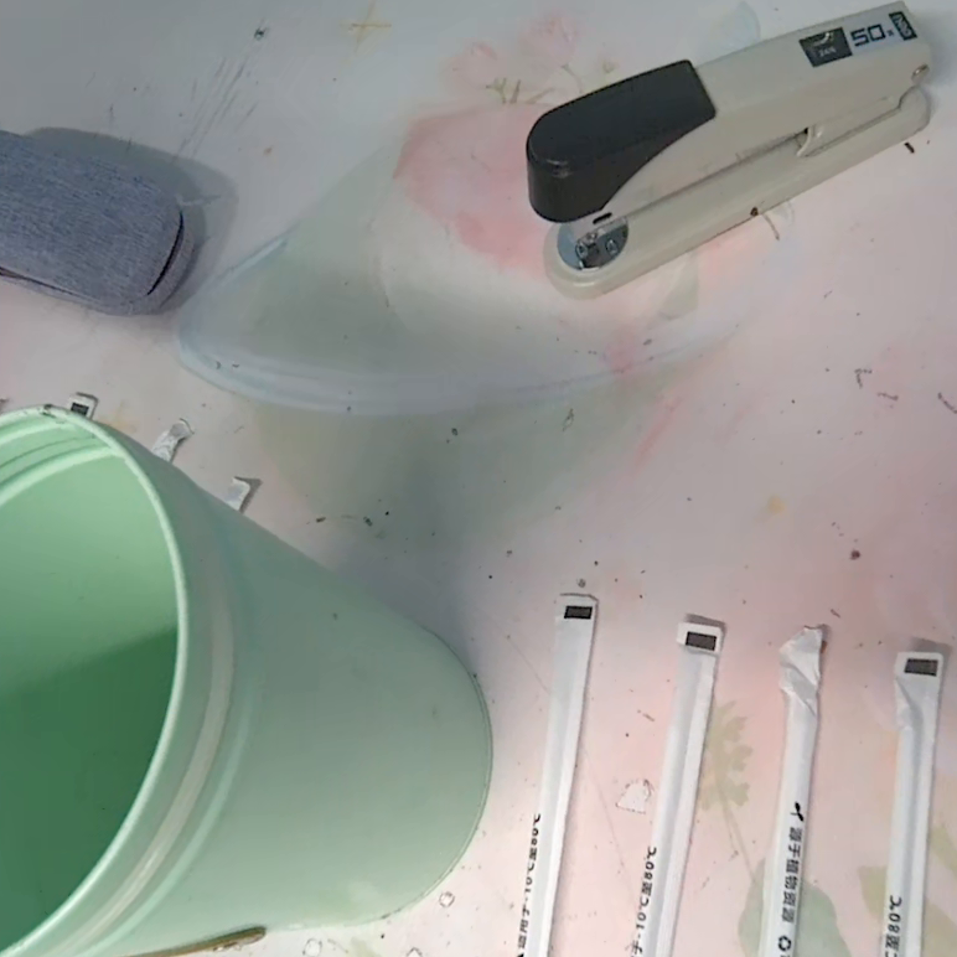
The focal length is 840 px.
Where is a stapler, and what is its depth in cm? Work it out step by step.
Pixel: (676, 151)
Edge pixels: (544, 217), (916, 31)
Apparent size = sqrt((916 - 544)**2 + (217 - 31)**2) = 416 px
Real size ~ 14.5 cm
Distance = focal length * real size / apparent size = 840 * 14.5 / 416 = 29.3 cm
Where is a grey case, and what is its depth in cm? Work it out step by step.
Pixel: (48, 213)
Edge pixels: (28, 284), (75, 149)
Apparent size = sqrt((75 - 28)**2 + (284 - 149)**2) = 143 px
Real size ~ 6.4 cm
Distance = focal length * real size / apparent size = 840 * 6.4 / 143 = 37.6 cm
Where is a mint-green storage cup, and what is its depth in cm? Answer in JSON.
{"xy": [254, 740], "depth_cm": 17.3}
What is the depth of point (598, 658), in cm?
29.9
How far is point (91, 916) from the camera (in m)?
0.151
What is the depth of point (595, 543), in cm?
31.1
